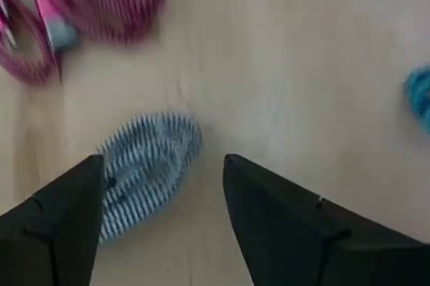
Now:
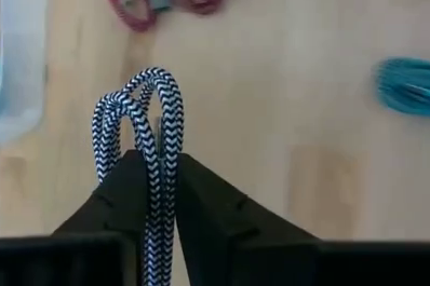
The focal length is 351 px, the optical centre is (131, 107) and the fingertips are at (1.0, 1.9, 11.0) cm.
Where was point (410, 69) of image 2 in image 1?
out of view
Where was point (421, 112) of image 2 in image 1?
out of view
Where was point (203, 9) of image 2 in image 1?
[128, 37]
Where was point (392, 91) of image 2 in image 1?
out of view
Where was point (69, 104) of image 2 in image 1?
out of view
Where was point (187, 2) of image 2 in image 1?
[102, 31]
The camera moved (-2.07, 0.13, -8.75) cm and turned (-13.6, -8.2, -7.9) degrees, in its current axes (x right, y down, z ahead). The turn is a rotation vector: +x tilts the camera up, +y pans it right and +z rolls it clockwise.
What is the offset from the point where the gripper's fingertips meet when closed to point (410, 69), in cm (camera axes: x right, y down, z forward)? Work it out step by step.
In image 1: out of view, so can't triangulate
Depth by eye ≈ 18.7 cm
Right of the camera ≈ 15.1 cm
Down from the camera ≈ -2.0 cm
Offset = (right, down, depth) − fingertips = (15.1, -2.0, 18.7) − (1.0, 1.9, 11.0) = (14.1, -3.9, 7.7) cm
Between the fingers? no
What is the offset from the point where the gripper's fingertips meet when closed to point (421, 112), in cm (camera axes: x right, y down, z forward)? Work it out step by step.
In image 1: out of view, so can't triangulate
Depth by eye ≈ 18.5 cm
Right of the camera ≈ 15.5 cm
Down from the camera ≈ 0.3 cm
Offset = (right, down, depth) − fingertips = (15.5, 0.3, 18.5) − (1.0, 1.9, 11.0) = (14.5, -1.6, 7.5) cm
Between the fingers? no
